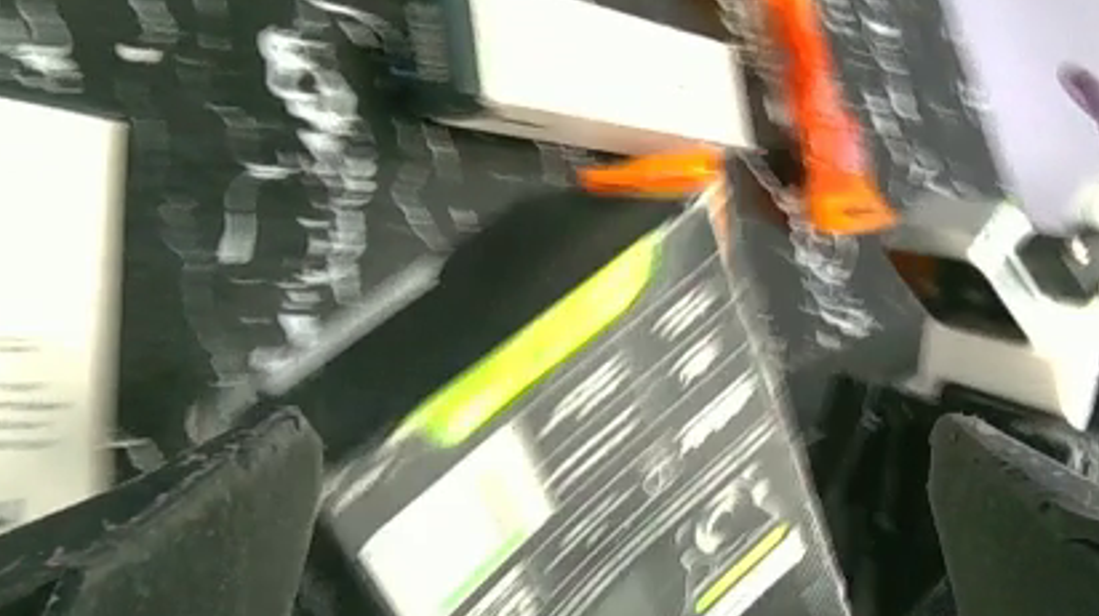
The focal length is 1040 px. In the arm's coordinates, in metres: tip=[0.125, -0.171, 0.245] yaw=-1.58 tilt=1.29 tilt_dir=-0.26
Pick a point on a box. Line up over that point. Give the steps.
Box: pixel (577, 604)
Where the gripper would land: (467, 477)
Gap right in the image ≈ 0.035 m
Gap up in the image ≈ -0.019 m
Image right, in the arm's axes = (cos(yaw), sin(yaw)) = (cos(-1.58), sin(-1.58)) = (-0.009, -1.000)
Image up, in the arm's axes = (-sin(yaw), cos(yaw)) = (1.000, -0.009)
Move = gap right · image right + gap up · image up = 0.035 · (-0.009, -1.000) + (-0.019) · (1.000, -0.009) = (-0.019, -0.035) m
Goal = tip + move = (0.125, -0.171) + (-0.019, -0.035) = (0.106, -0.206) m
Length of the move = √((-0.019)² + (-0.035)²) = 0.040 m
Already lined up (within 0.02 m)? 0.040 ≥ 0.02, so no
